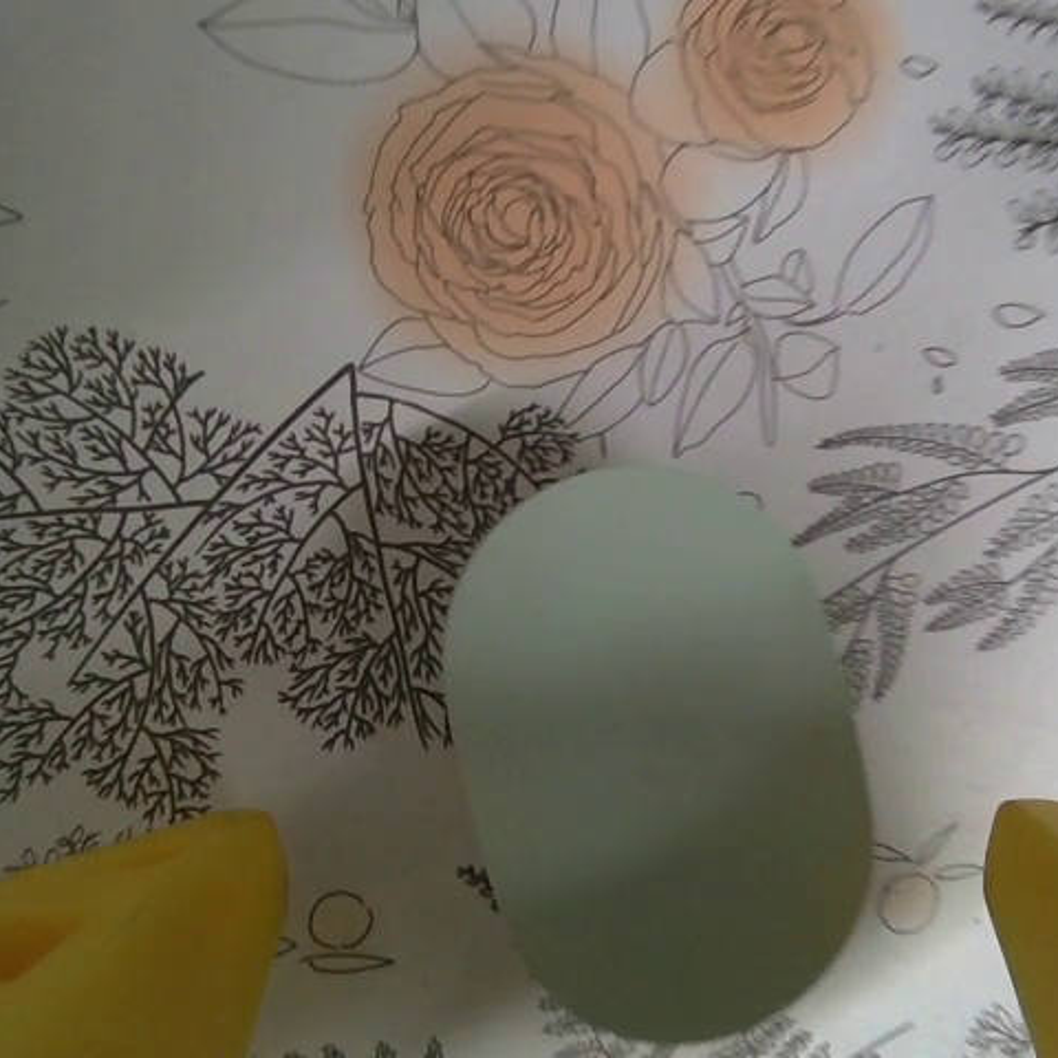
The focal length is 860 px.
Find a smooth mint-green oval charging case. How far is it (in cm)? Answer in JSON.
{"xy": [657, 750], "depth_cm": 8.6}
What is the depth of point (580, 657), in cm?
8.3
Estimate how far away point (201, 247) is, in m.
0.104
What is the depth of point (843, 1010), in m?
0.113
